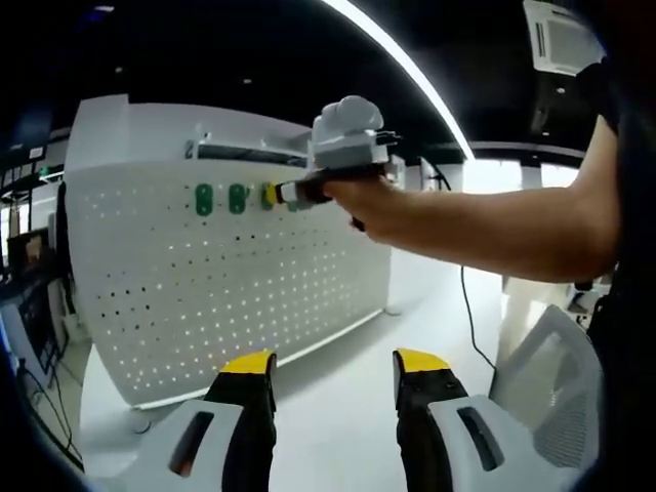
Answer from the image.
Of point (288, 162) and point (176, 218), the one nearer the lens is point (176, 218).
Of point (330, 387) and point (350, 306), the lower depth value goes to point (330, 387).
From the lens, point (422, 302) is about 68.3 cm away.
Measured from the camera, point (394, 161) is 473.2 cm away.
